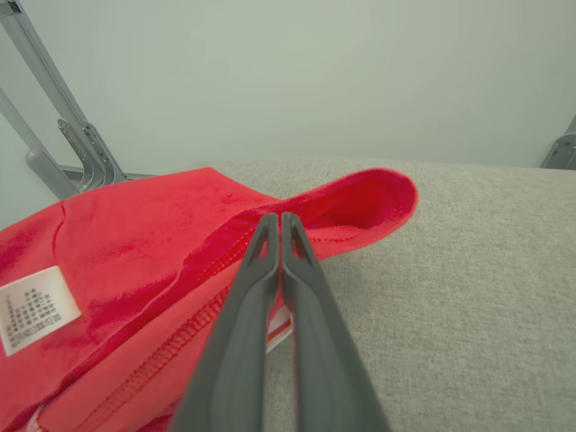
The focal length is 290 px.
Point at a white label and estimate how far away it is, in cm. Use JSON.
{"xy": [35, 309], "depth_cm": 13.3}
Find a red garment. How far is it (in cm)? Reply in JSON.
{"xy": [126, 240], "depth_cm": 16.0}
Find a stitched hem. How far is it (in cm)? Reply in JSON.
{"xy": [199, 273], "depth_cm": 14.7}
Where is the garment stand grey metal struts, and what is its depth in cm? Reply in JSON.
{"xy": [67, 132], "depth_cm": 69.1}
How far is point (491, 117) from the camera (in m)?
0.465
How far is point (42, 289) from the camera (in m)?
0.137
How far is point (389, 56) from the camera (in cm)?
44.6
